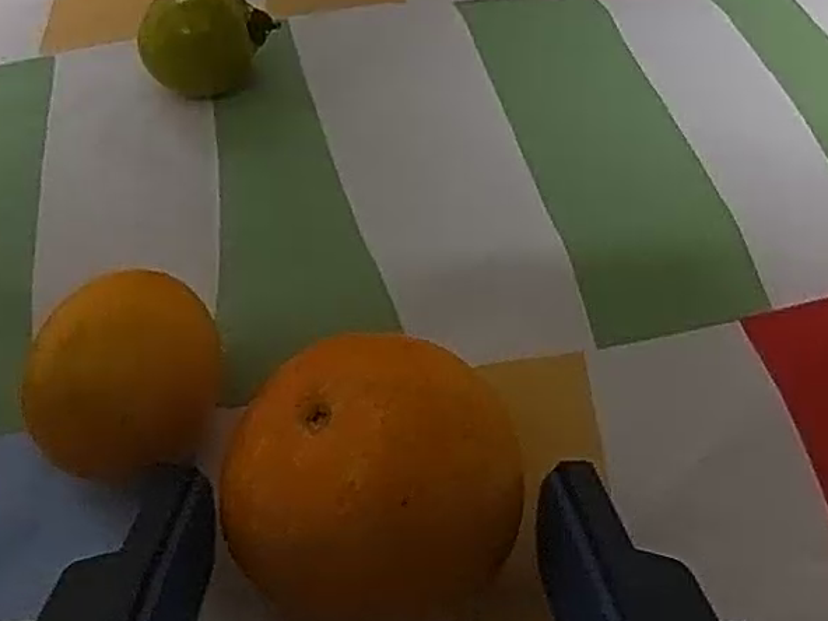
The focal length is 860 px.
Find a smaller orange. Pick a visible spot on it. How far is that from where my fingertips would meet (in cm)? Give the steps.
Where the fingertips would meet: pixel (382, 488), depth ~ 12.9 cm
Smaller orange: pixel (122, 369), depth ~ 12.2 cm
Ahead = object depth - fingertip depth = 12.2 - 12.9 = -0.7 cm
Right of the fingertips ~ -3.8 cm
Down from the fingertips ~ -1.9 cm
Straight-line distance = sqrt(ahead**2 + right**2 + down**2) = sqrt((-0.7)**2 + (-3.8)**2 + (-1.9)**2) = 4.3 cm
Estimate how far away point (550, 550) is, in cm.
10.7
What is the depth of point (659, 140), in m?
0.189
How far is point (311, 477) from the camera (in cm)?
10.1
